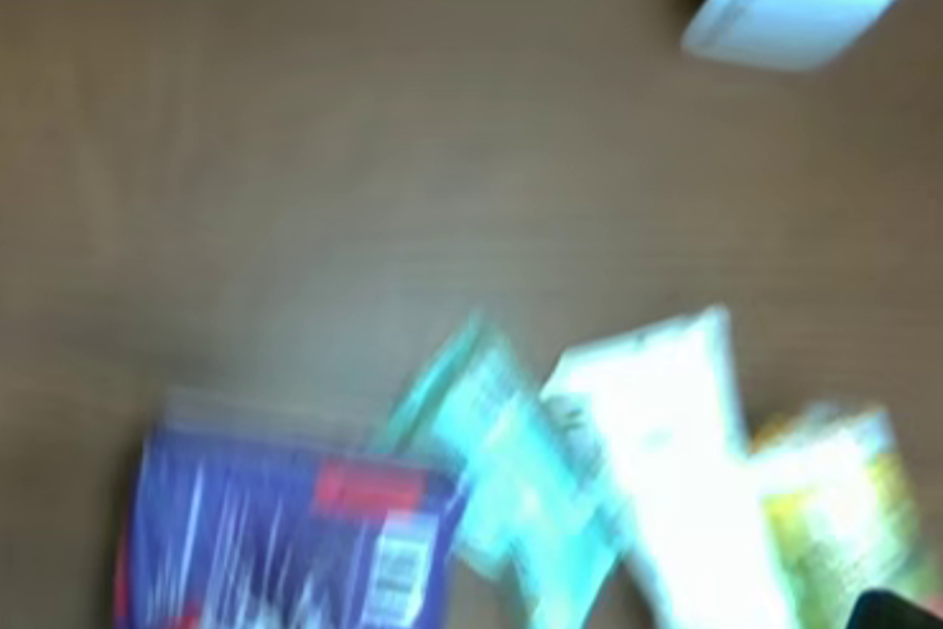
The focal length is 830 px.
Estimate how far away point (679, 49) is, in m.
0.431
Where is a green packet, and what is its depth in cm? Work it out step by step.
Pixel: (470, 418)
Edges: (427, 370), (590, 607)
Size in pixels = √((590 - 427)² + (607 - 370)²) = 288 px
True size ≈ 12.5 cm
Depth = focal length × true size / size in pixels = 830 × 12.5 / 288 = 36.0 cm
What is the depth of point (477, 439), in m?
0.359
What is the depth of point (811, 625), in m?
0.364
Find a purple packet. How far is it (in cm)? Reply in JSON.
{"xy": [281, 561], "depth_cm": 29.6}
